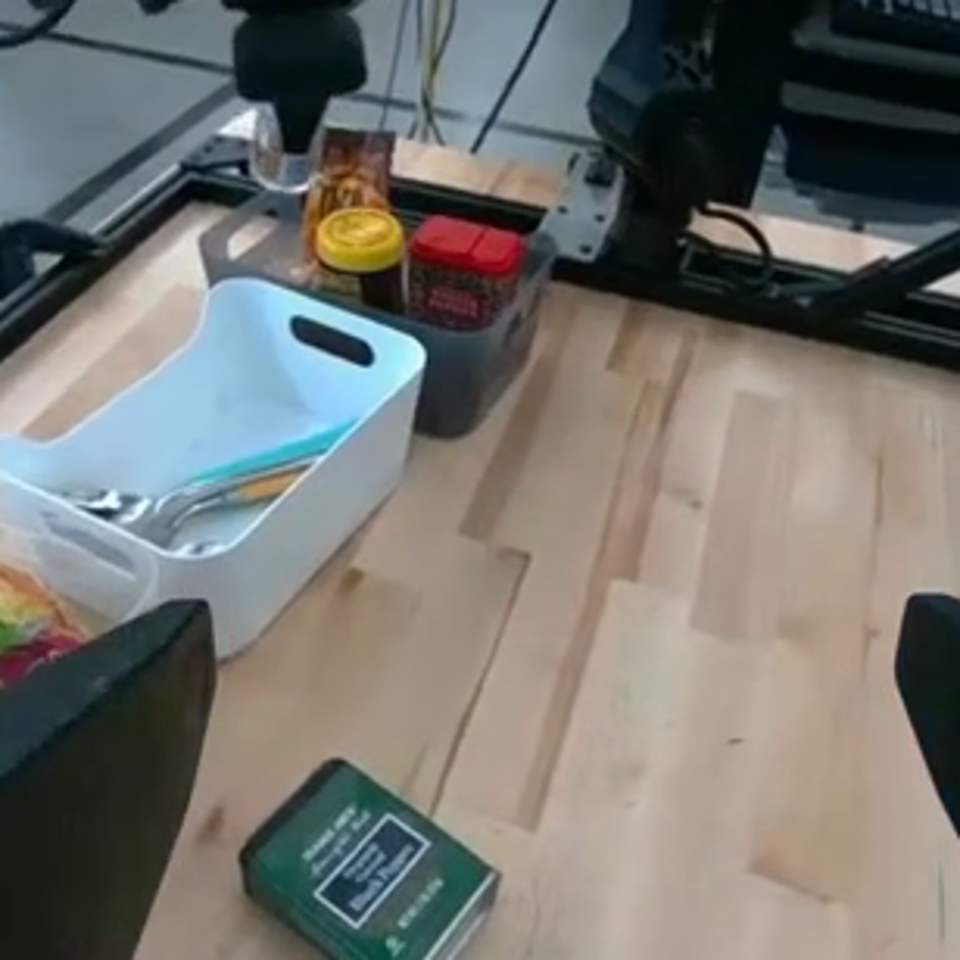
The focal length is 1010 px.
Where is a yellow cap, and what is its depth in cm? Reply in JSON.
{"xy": [356, 238], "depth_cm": 56.4}
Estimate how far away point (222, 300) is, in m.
0.576
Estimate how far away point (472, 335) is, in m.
0.556
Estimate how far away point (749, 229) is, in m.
0.782
